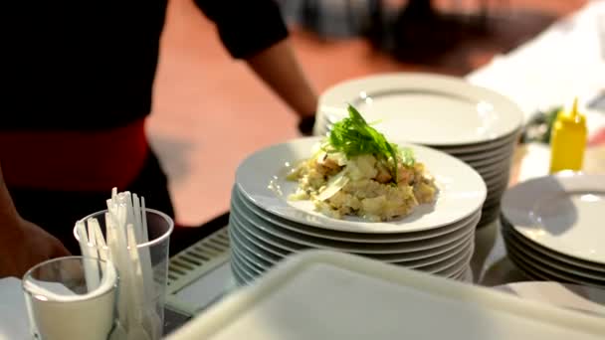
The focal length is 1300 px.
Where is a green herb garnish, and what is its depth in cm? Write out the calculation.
Position in the image: (366, 141)
Endpoints: (333, 125), (412, 165)
Apparent size = √((412 − 333)² + (165 − 125)²) = 89 px
Real size ≈ 10.3 cm
Depth = focal length × real size / apparent size = 1300 × 10.3 / 89 = 150.4 cm
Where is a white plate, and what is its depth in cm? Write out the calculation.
Position in the image: (423, 217)
Endpoints: (236, 181), (485, 197)
Apparent size = √((485 − 236)² + (197 − 181)²) = 250 px
Real size ≈ 29.5 cm
Depth = focal length × real size / apparent size = 1300 × 29.5 / 250 = 153.4 cm
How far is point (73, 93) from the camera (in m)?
1.86
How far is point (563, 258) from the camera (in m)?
1.56
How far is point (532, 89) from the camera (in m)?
2.28
